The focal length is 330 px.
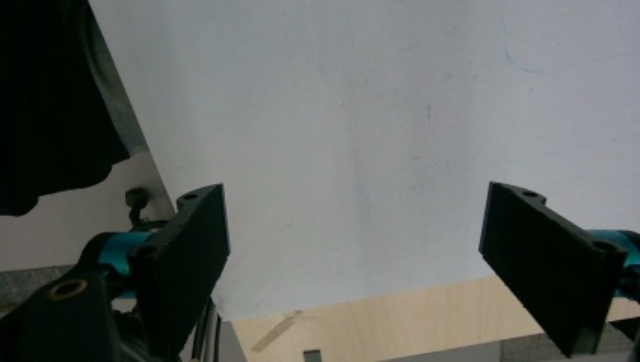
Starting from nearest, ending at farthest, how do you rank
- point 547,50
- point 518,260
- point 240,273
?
point 518,260
point 547,50
point 240,273

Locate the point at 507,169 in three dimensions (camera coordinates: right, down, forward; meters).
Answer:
(0.162, -0.009, 0.280)

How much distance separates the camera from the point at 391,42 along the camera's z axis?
243mm

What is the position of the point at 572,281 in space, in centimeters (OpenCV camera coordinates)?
(5.4, 2.2, 7.0)

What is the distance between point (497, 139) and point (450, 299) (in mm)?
185

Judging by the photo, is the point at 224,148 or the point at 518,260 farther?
the point at 224,148

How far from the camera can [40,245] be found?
3.552 feet

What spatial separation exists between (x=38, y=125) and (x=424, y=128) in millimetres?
372

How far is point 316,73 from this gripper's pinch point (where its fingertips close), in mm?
164

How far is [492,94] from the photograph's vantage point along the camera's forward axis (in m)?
0.258

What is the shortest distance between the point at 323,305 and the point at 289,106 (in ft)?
0.658

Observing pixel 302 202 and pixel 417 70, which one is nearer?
pixel 417 70

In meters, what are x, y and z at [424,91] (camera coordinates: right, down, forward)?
(0.082, -0.070, 0.256)

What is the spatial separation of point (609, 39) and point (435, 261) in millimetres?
222

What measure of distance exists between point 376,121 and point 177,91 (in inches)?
6.22

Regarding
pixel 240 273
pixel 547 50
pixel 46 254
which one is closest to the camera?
pixel 547 50

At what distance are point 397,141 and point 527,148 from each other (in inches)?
4.35

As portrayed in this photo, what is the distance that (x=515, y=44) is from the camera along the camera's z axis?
9.63 inches

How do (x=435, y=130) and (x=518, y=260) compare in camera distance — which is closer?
(x=518, y=260)

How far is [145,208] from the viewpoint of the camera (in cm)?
103.4

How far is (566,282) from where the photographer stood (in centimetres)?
7.1

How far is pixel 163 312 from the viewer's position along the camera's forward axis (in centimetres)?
6.6

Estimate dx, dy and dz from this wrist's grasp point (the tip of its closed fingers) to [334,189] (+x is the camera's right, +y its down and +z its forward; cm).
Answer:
(0.4, 0.1, 17.2)

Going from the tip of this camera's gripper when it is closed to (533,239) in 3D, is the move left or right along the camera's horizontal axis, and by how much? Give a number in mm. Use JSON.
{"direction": "right", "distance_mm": 45}

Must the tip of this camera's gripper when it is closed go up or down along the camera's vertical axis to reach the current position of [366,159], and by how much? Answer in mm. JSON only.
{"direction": "up", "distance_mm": 25}

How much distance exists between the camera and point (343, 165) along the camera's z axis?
0.908 feet

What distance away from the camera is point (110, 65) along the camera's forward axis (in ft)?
1.052
